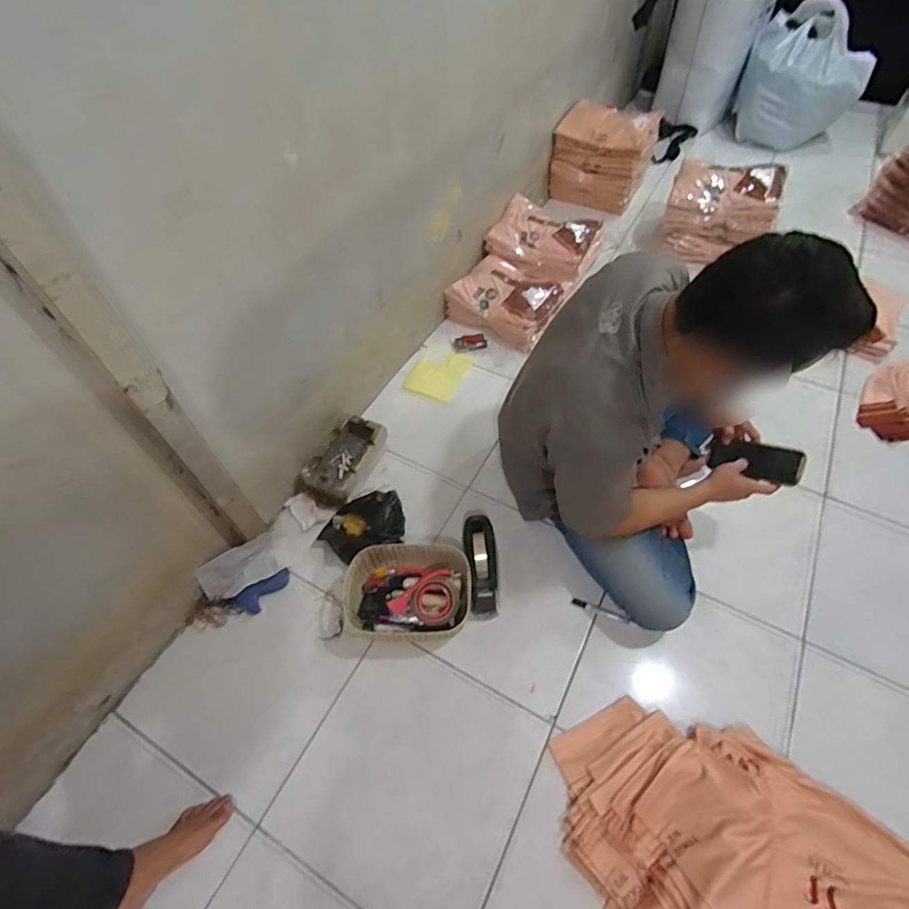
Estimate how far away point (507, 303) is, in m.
1.547
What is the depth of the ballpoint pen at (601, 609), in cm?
107.9
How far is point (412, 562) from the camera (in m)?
1.017
